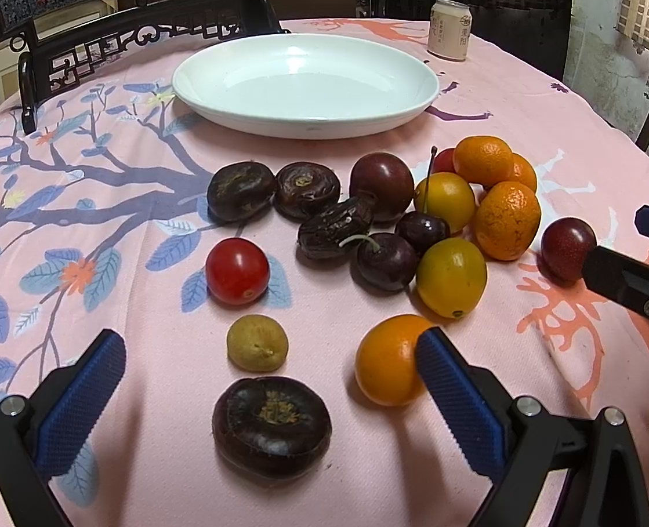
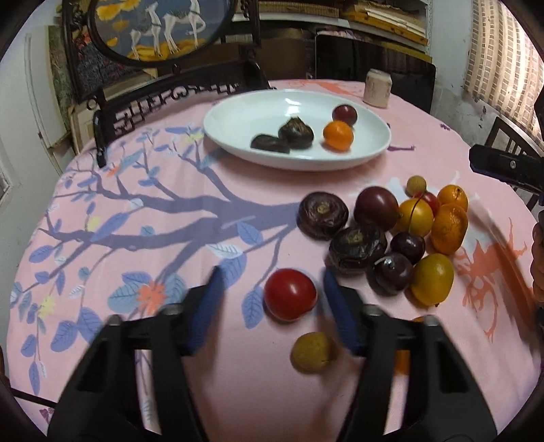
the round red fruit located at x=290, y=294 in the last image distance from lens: 108mm
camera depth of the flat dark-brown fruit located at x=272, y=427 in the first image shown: 108mm
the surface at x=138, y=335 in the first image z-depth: 151mm
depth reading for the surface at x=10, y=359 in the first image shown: 128mm
